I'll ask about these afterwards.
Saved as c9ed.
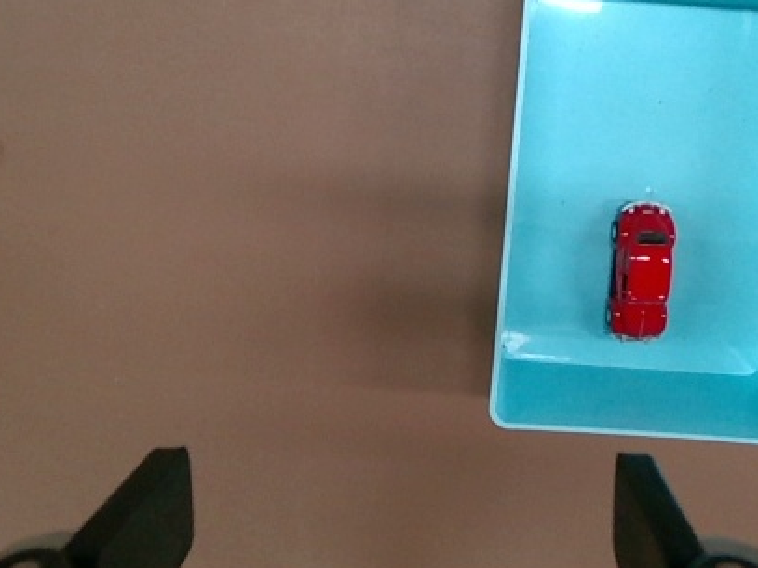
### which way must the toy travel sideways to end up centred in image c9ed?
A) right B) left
B) left

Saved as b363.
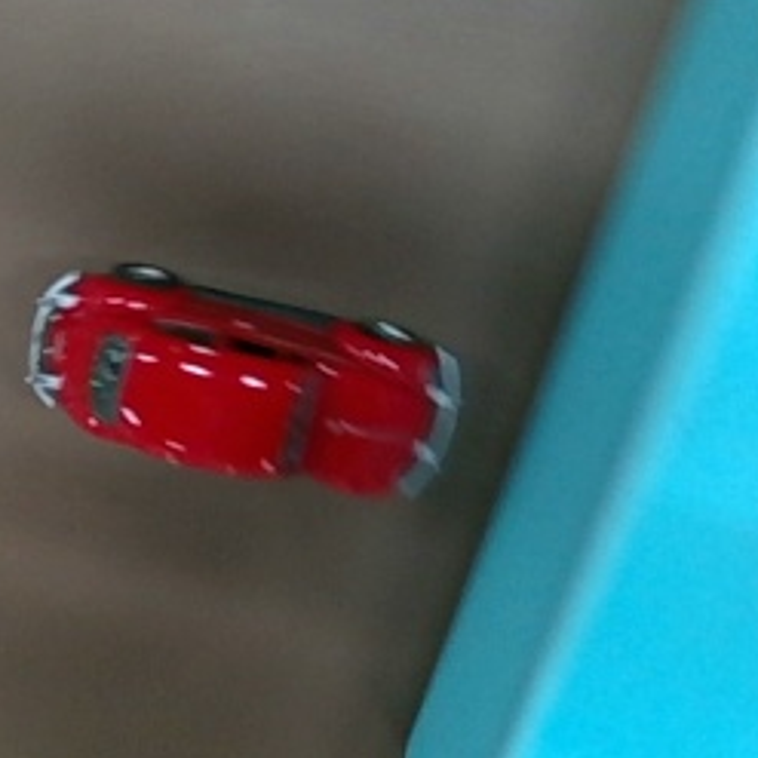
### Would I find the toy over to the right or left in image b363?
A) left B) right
A) left

